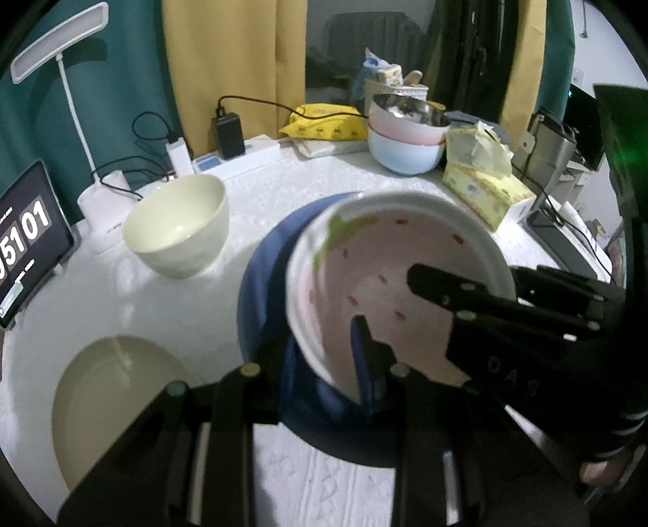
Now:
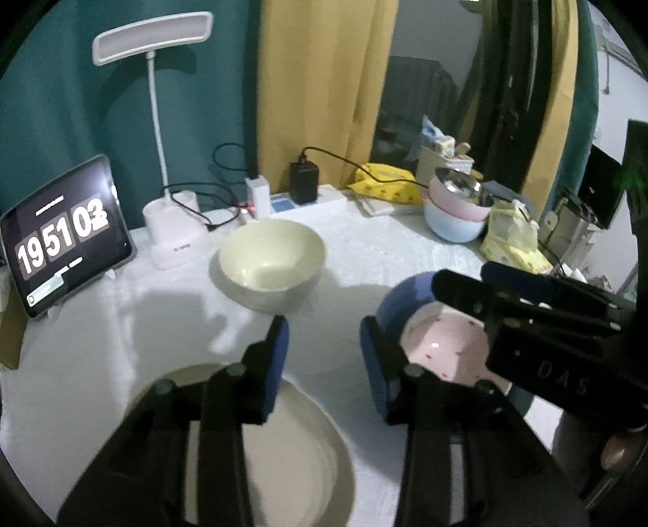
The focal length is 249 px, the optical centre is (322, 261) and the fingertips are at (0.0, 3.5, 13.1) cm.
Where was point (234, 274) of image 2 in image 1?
[142, 243]
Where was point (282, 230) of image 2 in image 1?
[189, 187]
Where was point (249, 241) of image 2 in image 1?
[158, 205]
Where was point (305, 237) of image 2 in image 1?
[214, 189]
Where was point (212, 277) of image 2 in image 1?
[132, 251]
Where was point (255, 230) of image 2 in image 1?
[164, 193]
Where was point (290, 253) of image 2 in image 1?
[201, 210]
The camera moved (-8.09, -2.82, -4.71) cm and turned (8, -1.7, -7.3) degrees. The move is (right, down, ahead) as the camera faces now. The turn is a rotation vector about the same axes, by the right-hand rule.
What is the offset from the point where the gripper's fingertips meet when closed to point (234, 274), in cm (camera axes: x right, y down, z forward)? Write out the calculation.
In image 1: (142, 243)
Lens distortion: too large to triangulate
Depth ≈ 27.7 cm
Right of the camera ≈ -10.2 cm
Down from the camera ≈ 1.5 cm
Offset = (right, down, depth) − fingertips = (-10.2, 1.5, 27.7) − (0.0, 3.5, 13.1) = (-10.2, -2.0, 14.6) cm
Between the fingers? no
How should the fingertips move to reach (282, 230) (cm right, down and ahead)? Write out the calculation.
In image 1: (189, 187)
Lens distortion: too large to triangulate
Depth ≈ 31.0 cm
Right of the camera = (x − centre x) × depth / focal length = (282 − 322) × 31.0 / 249 = -5.0 cm
Down from the camera = (y − centre y) × depth / focal length = (230 − 261) × 31.0 / 249 = -3.9 cm
Offset = (right, down, depth) − fingertips = (-5.0, -3.9, 31.0) − (0.0, 3.5, 13.1) = (-5.0, -7.4, 17.9) cm
Between the fingers? no
